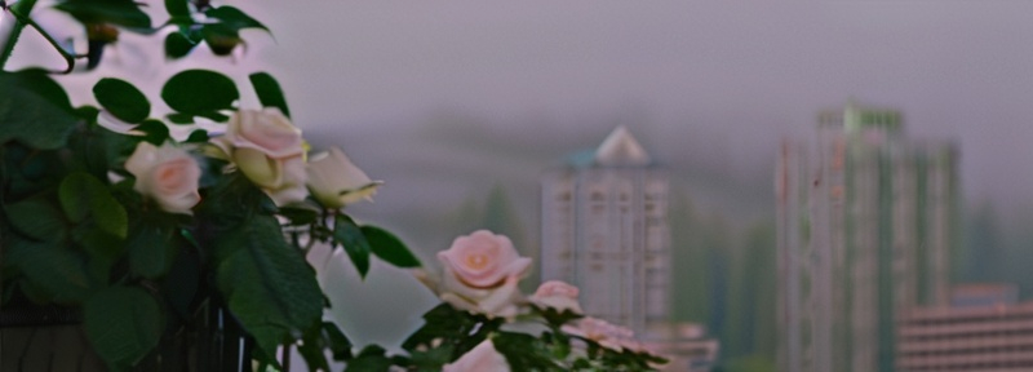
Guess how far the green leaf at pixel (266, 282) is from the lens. 43.8 inches
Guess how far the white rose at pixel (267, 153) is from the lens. 44.3 inches
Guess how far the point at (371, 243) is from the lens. 49.6 inches
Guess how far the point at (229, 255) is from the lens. 43.8 inches
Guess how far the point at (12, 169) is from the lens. 42.4 inches
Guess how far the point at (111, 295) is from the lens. 42.9 inches
